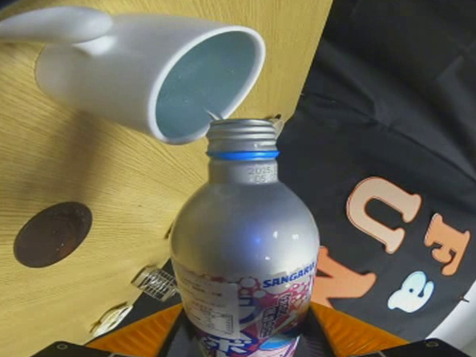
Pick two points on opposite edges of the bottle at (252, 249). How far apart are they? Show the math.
True size: about 6.2 cm
Edges: (171, 249), (318, 249)
Size in the image = 318 - 171 = 147 px
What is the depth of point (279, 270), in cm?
9.5
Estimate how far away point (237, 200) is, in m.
0.098
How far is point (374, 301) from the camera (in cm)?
78.3
